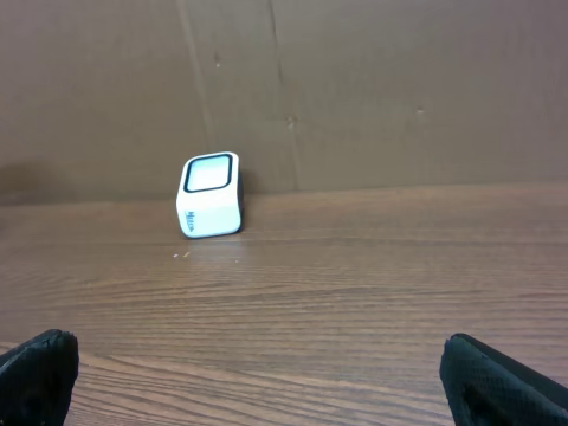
(1) What's the camera's distance to the scanner located at <210, 194>? In metres, please.
Solution: Approx. 0.544 metres
(2) Is the scanner located at <210, 194>'s width bigger than 0.2 metres? (Y/N)
Solution: N
